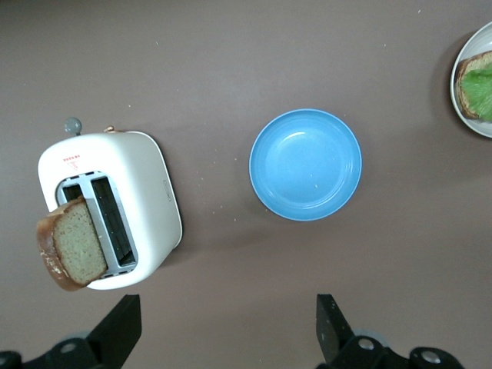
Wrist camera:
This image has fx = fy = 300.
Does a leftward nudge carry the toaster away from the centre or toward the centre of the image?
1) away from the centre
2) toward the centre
1
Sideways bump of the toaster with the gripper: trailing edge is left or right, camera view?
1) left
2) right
2
